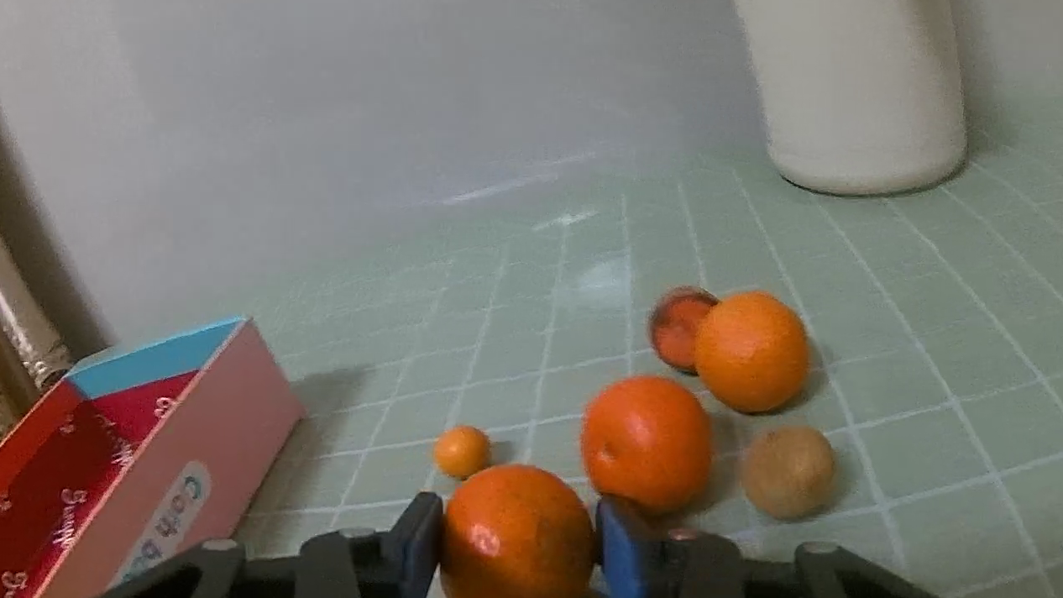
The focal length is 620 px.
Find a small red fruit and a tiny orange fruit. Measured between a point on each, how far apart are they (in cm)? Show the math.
Small red fruit: at (678, 320), depth ≈ 21.5 cm
Tiny orange fruit: at (461, 448), depth ≈ 21.3 cm
Gap across the image ≈ 8.8 cm
Depth gap = 21.5 − 21.3 = 0.2 cm
Straight-line distance = √(gap across the image² + depth gap²) = √(8.8² + 0.2²) = 8.8 cm
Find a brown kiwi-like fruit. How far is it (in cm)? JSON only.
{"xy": [788, 472], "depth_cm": 14.6}
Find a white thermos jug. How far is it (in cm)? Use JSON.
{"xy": [840, 16], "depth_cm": 24.4}
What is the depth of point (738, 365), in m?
0.183
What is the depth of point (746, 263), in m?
0.282
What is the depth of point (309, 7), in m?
0.410
